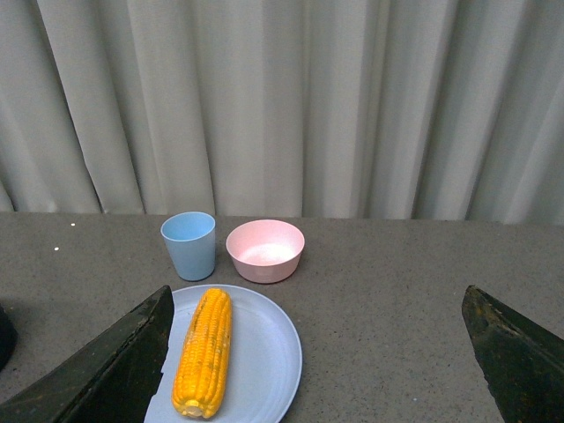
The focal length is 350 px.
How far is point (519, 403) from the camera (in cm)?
7.6
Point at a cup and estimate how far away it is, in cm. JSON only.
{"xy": [189, 245], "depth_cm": 48.3}
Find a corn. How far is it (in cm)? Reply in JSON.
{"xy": [205, 352], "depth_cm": 35.4}
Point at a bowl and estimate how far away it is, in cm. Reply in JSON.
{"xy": [265, 249], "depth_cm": 58.4}
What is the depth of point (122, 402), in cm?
7.2
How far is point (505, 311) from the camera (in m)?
0.09
